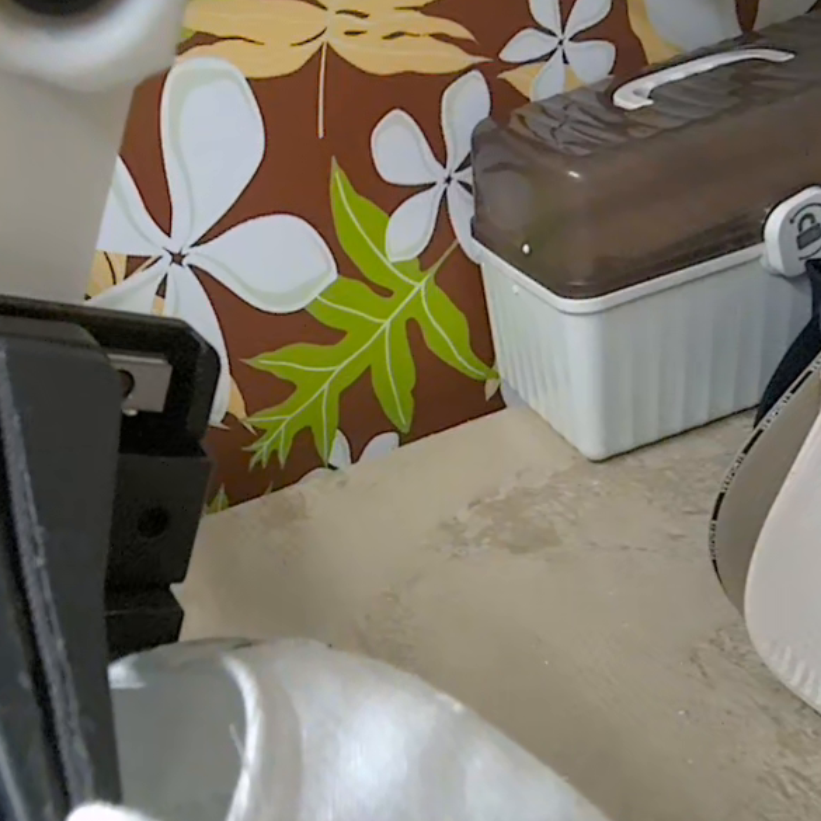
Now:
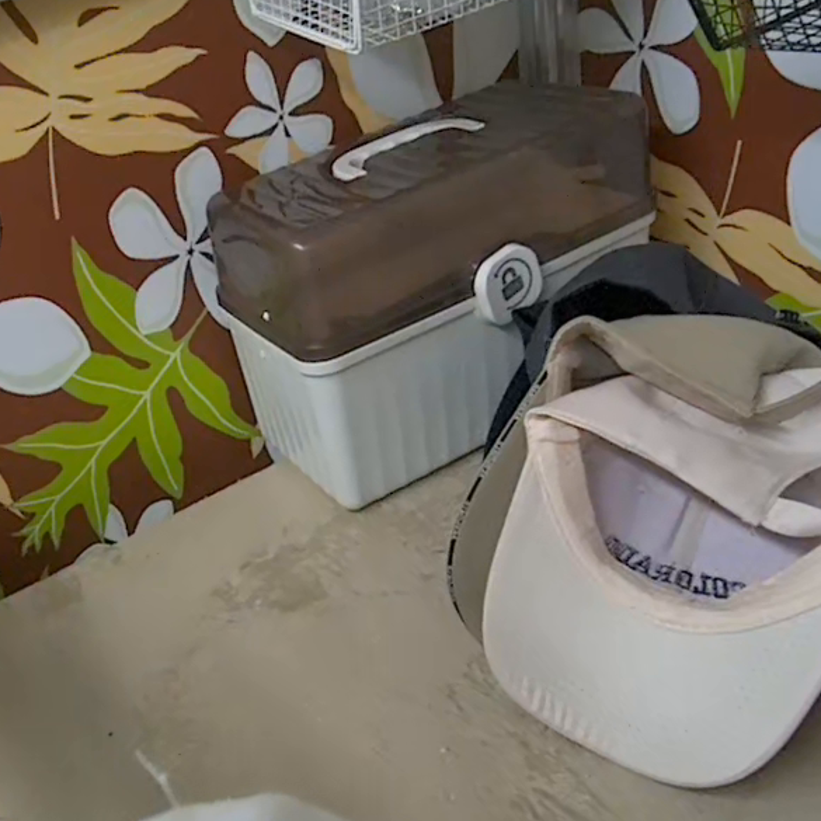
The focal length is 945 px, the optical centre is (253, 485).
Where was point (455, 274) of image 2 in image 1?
[741, 217]
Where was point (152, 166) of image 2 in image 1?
[421, 87]
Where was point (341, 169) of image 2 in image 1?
[623, 98]
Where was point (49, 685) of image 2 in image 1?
[271, 593]
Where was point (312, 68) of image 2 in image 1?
out of view
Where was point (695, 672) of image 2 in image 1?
out of view
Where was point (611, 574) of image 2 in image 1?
out of view
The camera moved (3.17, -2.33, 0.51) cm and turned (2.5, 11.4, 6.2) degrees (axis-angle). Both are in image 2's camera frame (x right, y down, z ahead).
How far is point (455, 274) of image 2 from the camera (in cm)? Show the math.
In image 1: (741, 217)
Lens distortion: small, but non-square pixels can throw off triangulation
Depth ≈ 70.0 cm
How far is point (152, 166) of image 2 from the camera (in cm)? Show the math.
In image 1: (421, 87)
Lens distortion: small, but non-square pixels can throw off triangulation
Depth ≈ 74.6 cm
